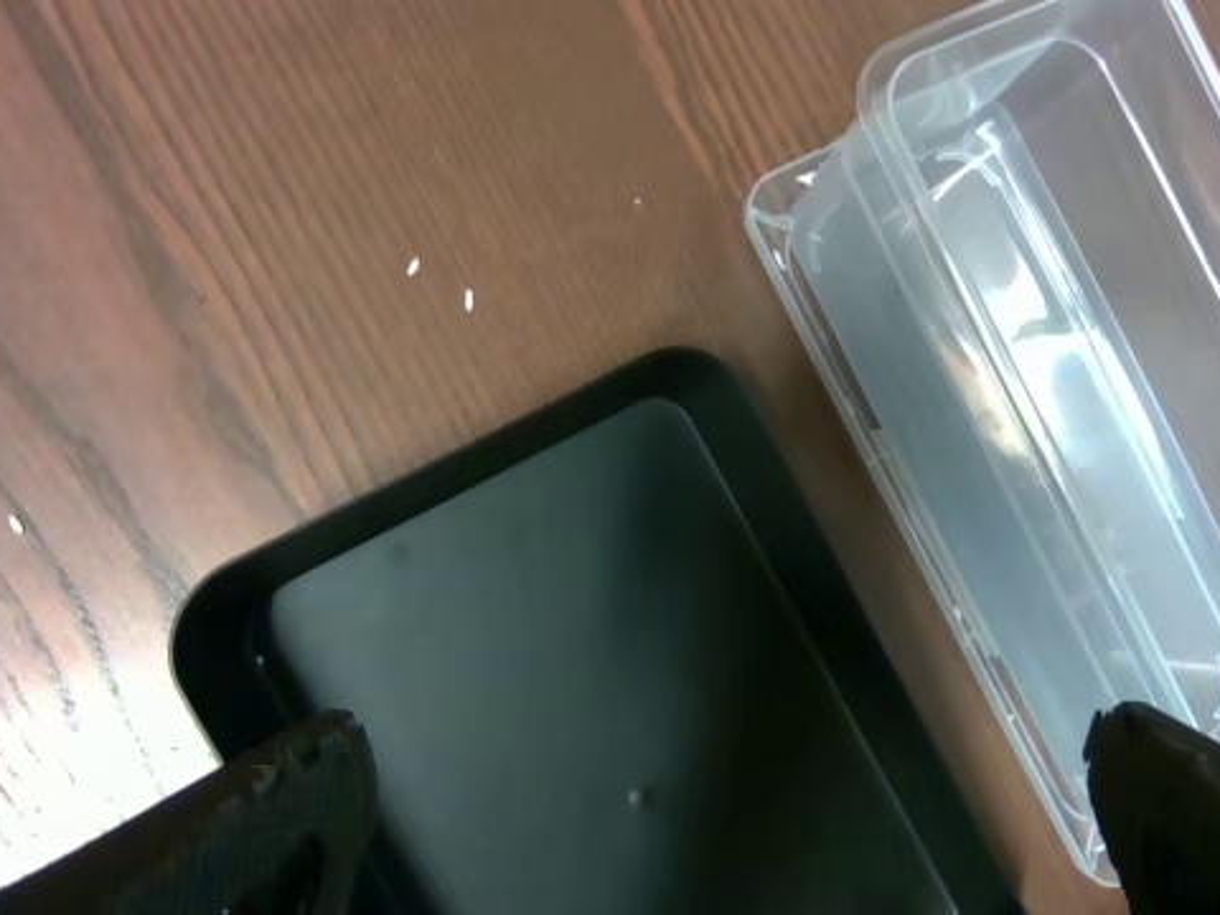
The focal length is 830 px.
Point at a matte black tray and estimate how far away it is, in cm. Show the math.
Pixel: (570, 611)
Endpoints: (366, 868), (861, 612)
Size in the image = √((861 − 366)² + (868 − 612)²) = 557 px
Real size ≈ 18.9 cm
Depth = focal length × real size ÷ size in the image = 830 × 18.9 ÷ 557 = 28.2 cm
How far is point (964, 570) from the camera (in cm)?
33.0
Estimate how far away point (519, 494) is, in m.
0.29
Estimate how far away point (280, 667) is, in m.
0.26
